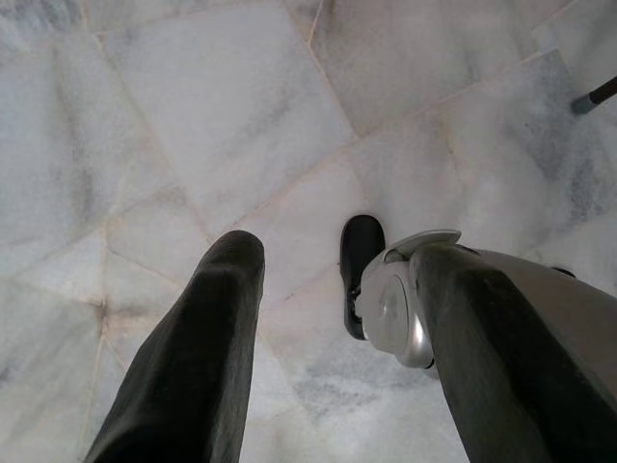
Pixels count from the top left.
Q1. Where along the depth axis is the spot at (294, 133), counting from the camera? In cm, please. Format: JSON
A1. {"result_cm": 62.3}

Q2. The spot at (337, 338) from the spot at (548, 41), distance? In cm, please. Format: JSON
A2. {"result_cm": 57.3}

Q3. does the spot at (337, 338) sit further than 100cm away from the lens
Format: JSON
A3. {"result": false}

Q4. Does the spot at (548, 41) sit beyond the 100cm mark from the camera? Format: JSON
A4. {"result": false}

